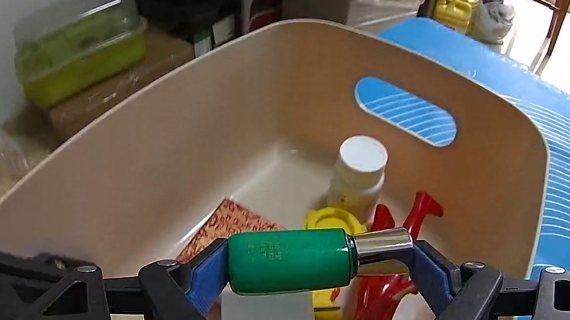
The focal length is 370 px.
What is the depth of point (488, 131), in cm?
21.8
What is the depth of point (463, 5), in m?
1.250
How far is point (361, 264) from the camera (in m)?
0.124
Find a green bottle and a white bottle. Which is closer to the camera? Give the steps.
Green bottle: at (270, 262), depth ~ 11.9 cm
White bottle: at (358, 173), depth ~ 23.0 cm
Compare the depths: 11.9 < 23.0
Closer: green bottle
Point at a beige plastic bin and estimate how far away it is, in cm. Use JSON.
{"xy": [251, 122], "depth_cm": 26.8}
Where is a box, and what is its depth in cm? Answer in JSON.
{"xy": [167, 51], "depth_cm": 81.2}
